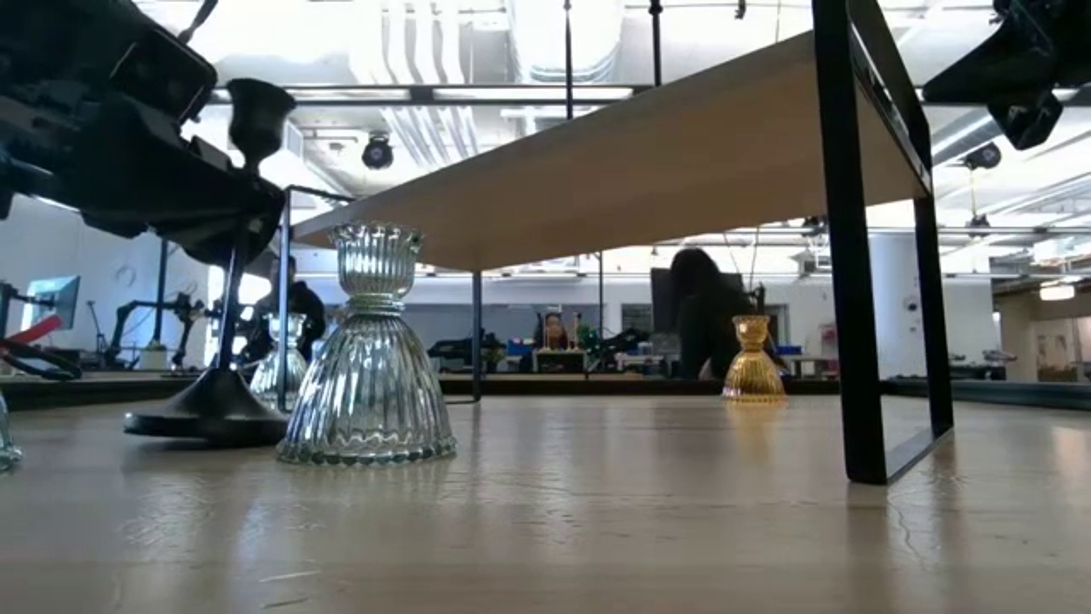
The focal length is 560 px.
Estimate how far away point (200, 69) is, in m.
0.31
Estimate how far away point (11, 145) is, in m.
0.28
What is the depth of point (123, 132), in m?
0.26
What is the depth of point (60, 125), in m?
0.28
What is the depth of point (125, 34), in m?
0.28
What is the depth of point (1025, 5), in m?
0.40
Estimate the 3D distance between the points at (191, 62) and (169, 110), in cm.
3.0
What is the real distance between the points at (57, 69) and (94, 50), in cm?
4.9
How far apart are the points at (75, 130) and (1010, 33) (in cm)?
59.8
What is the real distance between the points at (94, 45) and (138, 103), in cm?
3.1
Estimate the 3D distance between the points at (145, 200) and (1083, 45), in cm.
61.7
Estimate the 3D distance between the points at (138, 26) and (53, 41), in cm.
6.9
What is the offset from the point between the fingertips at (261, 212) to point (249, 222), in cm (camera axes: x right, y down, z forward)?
-0.7, 0.5, 0.3
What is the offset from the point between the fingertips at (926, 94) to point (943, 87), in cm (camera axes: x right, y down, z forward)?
0.5, -0.1, -1.2
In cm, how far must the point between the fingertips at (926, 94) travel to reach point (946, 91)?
1.6
